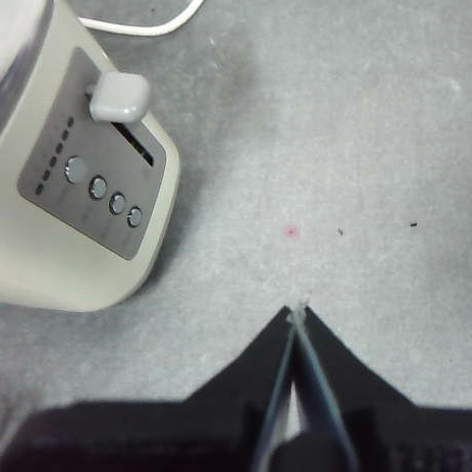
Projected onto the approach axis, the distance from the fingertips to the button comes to 114 millimetres.
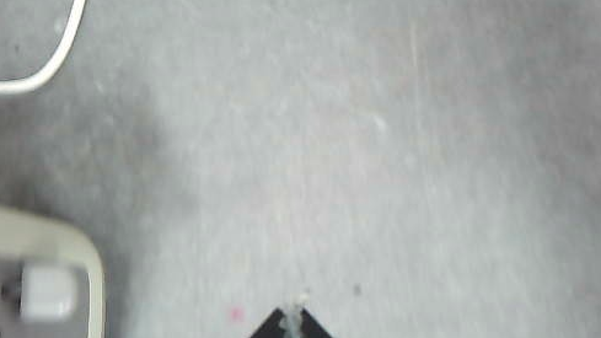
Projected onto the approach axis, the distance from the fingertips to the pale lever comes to 122 millimetres.
